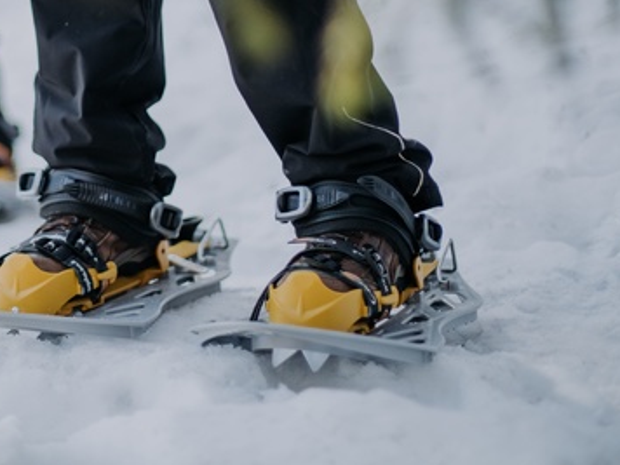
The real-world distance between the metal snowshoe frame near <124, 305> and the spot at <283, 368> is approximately 27 centimeters.
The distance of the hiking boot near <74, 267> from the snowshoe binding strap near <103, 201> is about 13 centimeters.
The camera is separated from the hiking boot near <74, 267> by 209 centimeters.
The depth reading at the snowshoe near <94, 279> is 211 centimeters.
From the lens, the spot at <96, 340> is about 203 centimeters away.
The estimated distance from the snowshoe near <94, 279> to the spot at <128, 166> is 18 centimeters.
